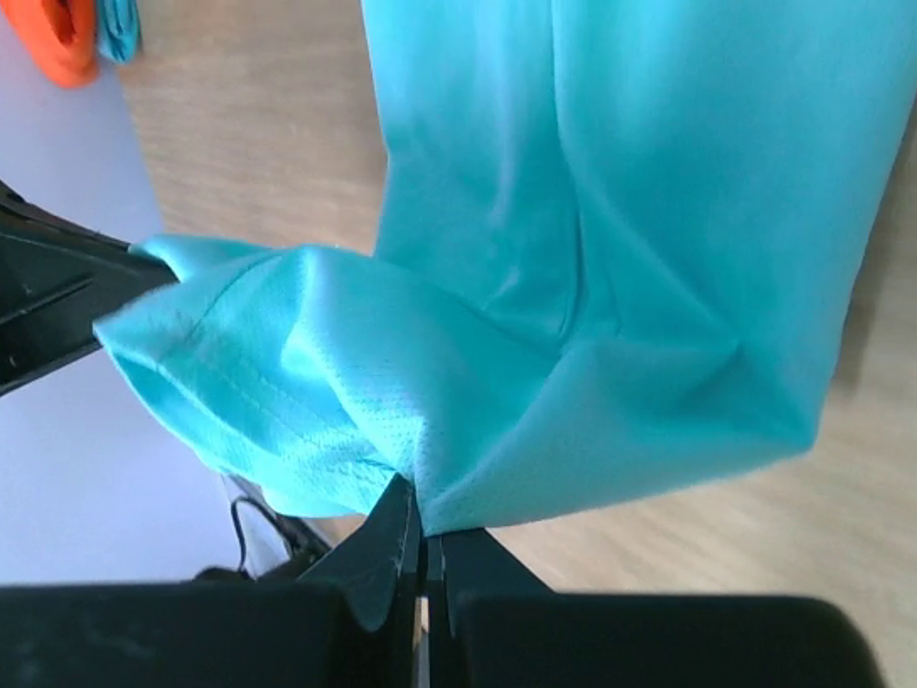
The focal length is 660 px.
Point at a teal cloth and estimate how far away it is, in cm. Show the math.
Position in the image: (592, 316)
Edges: (172, 266), (857, 266)
Apparent size = 857 - 172 = 685 px
Physical size ≈ 21.5 cm
Distance from the camera = focal length · physical size / apparent size = 660 · 21.5 / 685 = 20.7 cm
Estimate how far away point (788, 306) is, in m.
0.18
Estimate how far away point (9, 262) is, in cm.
24.1
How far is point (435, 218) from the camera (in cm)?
27.0
